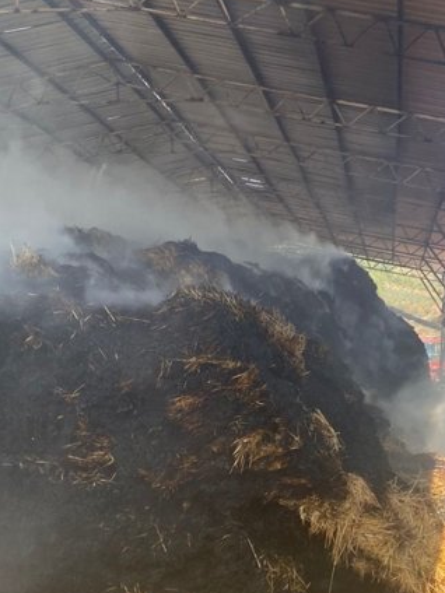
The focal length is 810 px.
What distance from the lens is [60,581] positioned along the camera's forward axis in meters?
6.41

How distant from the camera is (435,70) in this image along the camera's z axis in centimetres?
1248

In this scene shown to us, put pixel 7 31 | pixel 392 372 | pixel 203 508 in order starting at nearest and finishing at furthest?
1. pixel 203 508
2. pixel 7 31
3. pixel 392 372

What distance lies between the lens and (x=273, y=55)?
14.1 meters

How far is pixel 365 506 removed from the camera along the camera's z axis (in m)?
6.59

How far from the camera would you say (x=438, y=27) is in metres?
11.0

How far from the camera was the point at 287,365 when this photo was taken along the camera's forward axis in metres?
7.48

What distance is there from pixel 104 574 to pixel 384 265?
3459 cm

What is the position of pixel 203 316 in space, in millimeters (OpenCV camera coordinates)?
(-160, 193, 7182)

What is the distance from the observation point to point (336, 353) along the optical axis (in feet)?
47.3

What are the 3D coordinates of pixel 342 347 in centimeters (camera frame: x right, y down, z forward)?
(232, 101, 1560)

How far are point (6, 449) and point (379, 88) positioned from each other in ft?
32.0

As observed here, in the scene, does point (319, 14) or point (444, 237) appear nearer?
point (319, 14)

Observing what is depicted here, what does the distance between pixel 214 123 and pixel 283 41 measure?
619cm

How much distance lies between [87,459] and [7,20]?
9.79 m

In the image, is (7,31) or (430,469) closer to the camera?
(430,469)

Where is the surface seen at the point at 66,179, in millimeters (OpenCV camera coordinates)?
(-3867, -2845, 21022)

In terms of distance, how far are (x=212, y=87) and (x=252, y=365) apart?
11144 mm

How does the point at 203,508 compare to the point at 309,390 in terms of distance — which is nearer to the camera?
the point at 203,508

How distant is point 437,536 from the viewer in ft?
23.6

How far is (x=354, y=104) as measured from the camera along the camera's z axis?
1495 cm

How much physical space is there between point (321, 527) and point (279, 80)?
10811 mm

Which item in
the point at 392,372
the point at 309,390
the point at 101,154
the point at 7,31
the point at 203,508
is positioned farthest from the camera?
the point at 101,154
